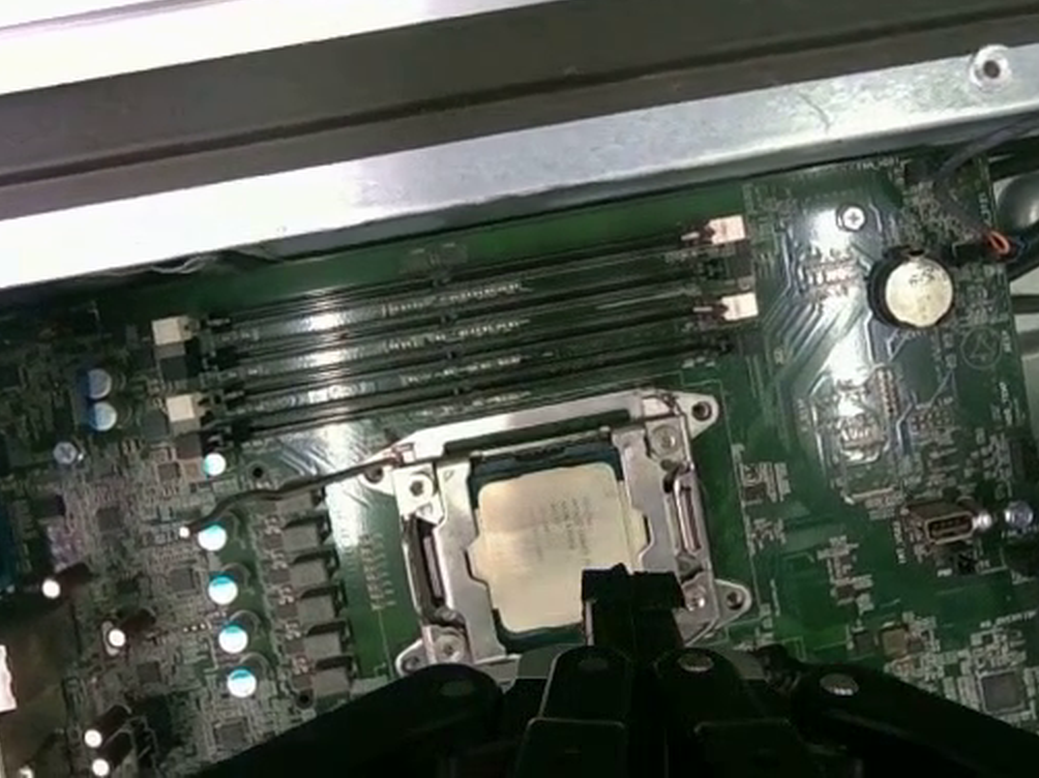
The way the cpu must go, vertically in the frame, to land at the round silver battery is up.
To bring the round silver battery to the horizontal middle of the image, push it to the left.
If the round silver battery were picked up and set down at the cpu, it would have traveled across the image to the left.
